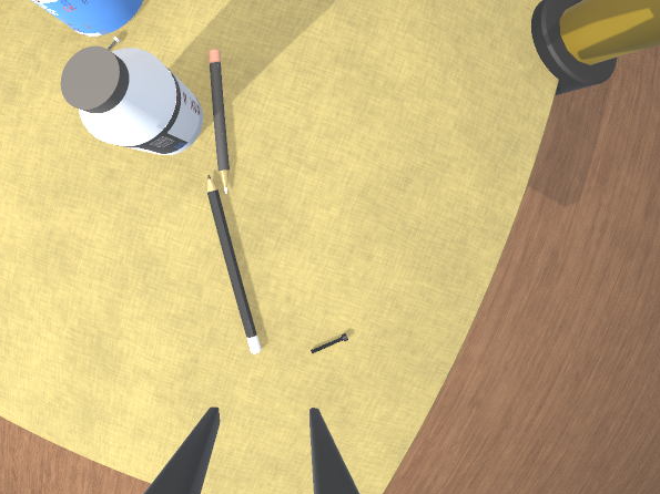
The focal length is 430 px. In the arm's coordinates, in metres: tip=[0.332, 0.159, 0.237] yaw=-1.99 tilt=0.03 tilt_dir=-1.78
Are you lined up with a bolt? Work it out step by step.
Bolt: pixel (331, 343)
Where the gripper would land: (274, 279)
Gap right in the picture ≈ 0.044 m
Gap up in the picture ≈ -0.053 m
Picture right, in the arm's axes = (cos(yaw), sin(yaw)) = (cos(-1.99), sin(-1.99)) = (-0.407, -0.913)
Picture up, in the arm's axes = (-sin(yaw), cos(yaw)) = (0.913, -0.407)
Move = gap right × picture right + gap up × picture up = 0.044 × (-0.407, -0.913) + (-0.053) × (0.913, -0.407) = (-0.066, -0.019) m
Target = tip + move = (0.332, 0.159) + (-0.066, -0.019) = (0.266, 0.140) m
Distance to move = √((-0.066)² + (-0.019)²) = 0.069 m
Lined up (within 0.02 m)? 0.069 ≥ 0.02, so no
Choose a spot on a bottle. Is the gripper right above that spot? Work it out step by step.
Bottle: pixel (132, 100)
Where the gripper would land: (274, 279)
Gap right in the picture ≈ -0.065 m
Gap up in the picture ≈ 0.116 m
Picture right, in the arm's axes = (cos(yaw), sin(yaw)) = (cos(-1.99), sin(-1.99)) = (-0.407, -0.913)
Picture up, in the arm's axes = (-sin(yaw), cos(yaw)) = (0.913, -0.407)
Move = gap right × picture right + gap up × picture up = -0.065 × (-0.407, -0.913) + 0.116 × (0.913, -0.407) = (0.132, 0.012) m
Target = tip + move = (0.332, 0.159) + (0.132, 0.012) = (0.464, 0.171) m
Distance to move = √(0.132² + 0.012²) = 0.133 m
Lined up (within 0.02 m)? 0.133 ≥ 0.02, so no
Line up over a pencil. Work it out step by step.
Pencil: pixel (232, 266)
Where the gripper would land: (274, 279)
Gap right in the picture ≈ -0.030 m
Gap up in the picture ≈ 0.012 m
Picture right, in the arm's axes = (cos(yaw), sin(yaw)) = (cos(-1.99), sin(-1.99)) = (-0.407, -0.913)
Picture up, in the arm's axes = (-sin(yaw), cos(yaw)) = (0.913, -0.407)
Move = gap right × picture right + gap up × picture up = -0.030 × (-0.407, -0.913) + 0.012 × (0.913, -0.407) = (0.023, 0.023) m
Target = tip + move = (0.332, 0.159) + (0.023, 0.023) = (0.355, 0.182) m
Distance to move = √(0.023² + 0.023²) = 0.033 m
Already lined up (within 0.02 m)? 0.033 ≥ 0.02, so no
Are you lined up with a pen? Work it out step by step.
Pen: pixel (219, 115)
Where the gripper would land: (274, 279)
Gap right in the picture ≈ -0.039 m
Gap up in the picture ≈ 0.124 m
Picture right, in the arm's axes = (cos(yaw), sin(yaw)) = (cos(-1.99), sin(-1.99)) = (-0.407, -0.913)
Picture up, in the arm's axes = (-sin(yaw), cos(yaw)) = (0.913, -0.407)
Move = gap right × picture right + gap up × picture up = -0.039 × (-0.407, -0.913) + 0.124 × (0.913, -0.407) = (0.129, -0.015) m
Target = tip + move = (0.332, 0.159) + (0.129, -0.015) = (0.461, 0.144) m
Distance to move = √(0.129² + (-0.015)²) = 0.130 m
Lined up (within 0.02 m)? 0.130 ≥ 0.02, so no
